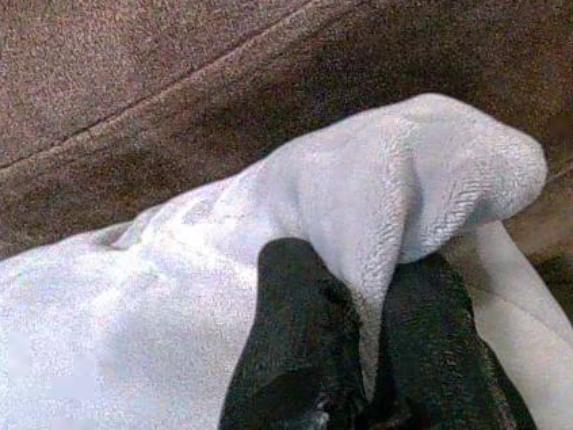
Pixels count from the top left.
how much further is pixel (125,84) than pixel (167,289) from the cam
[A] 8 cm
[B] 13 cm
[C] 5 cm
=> [C] 5 cm
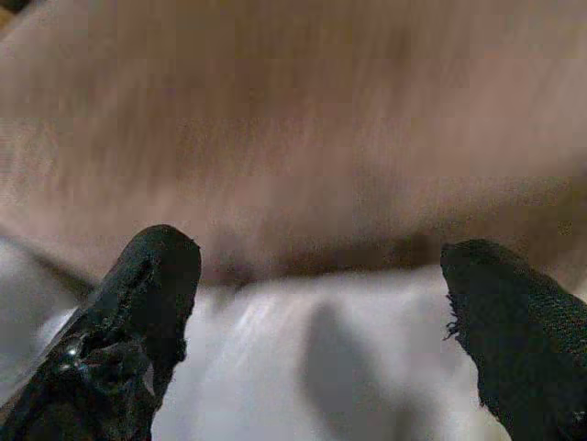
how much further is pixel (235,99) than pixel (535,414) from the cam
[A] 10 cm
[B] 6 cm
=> [A] 10 cm
